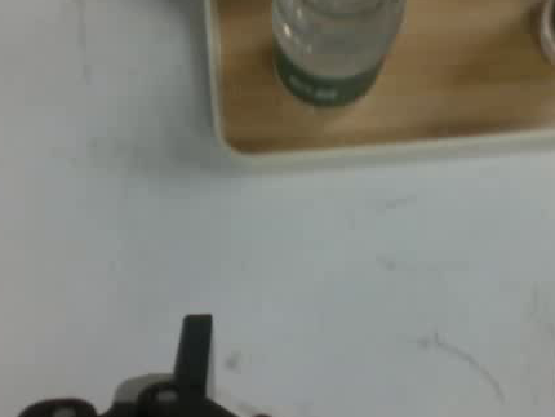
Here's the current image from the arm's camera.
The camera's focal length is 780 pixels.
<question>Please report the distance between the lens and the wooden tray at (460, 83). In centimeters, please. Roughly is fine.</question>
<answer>46 centimetres.</answer>
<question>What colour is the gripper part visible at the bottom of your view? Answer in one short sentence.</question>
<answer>The gripper part is black.</answer>
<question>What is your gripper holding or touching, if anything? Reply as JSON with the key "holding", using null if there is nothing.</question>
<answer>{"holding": null}</answer>
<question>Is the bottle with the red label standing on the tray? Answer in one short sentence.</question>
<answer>There is a bottle on the tray, but its label is green, not red.</answer>
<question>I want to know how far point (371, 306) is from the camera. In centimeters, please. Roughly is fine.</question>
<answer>45 centimetres.</answer>
